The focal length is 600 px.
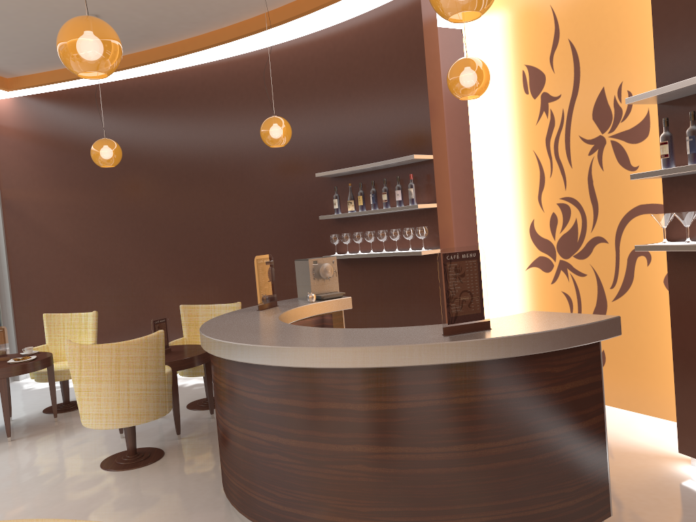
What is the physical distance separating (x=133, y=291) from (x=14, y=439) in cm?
257

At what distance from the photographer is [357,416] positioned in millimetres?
2850

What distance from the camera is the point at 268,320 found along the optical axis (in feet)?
13.0

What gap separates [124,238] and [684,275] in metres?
6.43

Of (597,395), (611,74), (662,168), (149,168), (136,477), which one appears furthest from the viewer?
(149,168)

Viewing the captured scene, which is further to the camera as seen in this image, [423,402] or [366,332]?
[366,332]

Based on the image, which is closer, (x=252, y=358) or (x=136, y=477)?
(x=252, y=358)

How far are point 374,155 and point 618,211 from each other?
7.78ft

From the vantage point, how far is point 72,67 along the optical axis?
9.46ft

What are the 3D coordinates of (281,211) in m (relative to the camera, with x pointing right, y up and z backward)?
(-0.77, 0.57, -6.90)

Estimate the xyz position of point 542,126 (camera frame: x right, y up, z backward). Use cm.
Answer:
(174, 120, -539)

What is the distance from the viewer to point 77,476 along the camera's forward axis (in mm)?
4464

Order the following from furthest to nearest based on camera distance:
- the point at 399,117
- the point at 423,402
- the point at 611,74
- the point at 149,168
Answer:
1. the point at 149,168
2. the point at 399,117
3. the point at 611,74
4. the point at 423,402

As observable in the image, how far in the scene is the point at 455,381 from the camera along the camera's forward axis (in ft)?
9.08

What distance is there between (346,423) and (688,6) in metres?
2.97

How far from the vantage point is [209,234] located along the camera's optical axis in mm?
7366

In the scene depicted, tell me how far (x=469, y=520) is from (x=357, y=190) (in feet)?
13.2

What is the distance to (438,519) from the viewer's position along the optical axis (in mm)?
2800

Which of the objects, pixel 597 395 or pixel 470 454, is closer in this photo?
pixel 470 454

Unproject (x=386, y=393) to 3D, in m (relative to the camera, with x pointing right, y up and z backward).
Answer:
(0.18, -0.61, -2.80)

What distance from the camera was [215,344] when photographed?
336 centimetres

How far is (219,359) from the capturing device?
350cm

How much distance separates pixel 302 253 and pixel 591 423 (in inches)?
169
